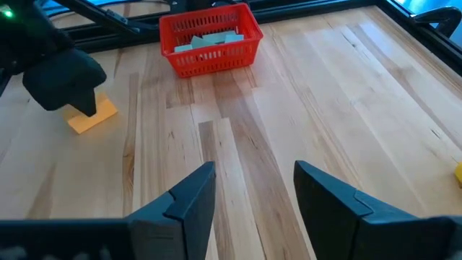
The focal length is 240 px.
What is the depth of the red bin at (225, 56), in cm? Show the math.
Real size ~ 15.5 cm
Opposite edges: (161, 49), (261, 31)
Size in pixels = sqrt((261 - 161)**2 + (49 - 31)**2) = 102 px
Distance = focal length * real size / size in pixels = 240 * 15.5 / 102 = 36.5 cm
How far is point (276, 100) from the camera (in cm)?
35.2
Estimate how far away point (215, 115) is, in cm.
33.9
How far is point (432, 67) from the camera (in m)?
0.37
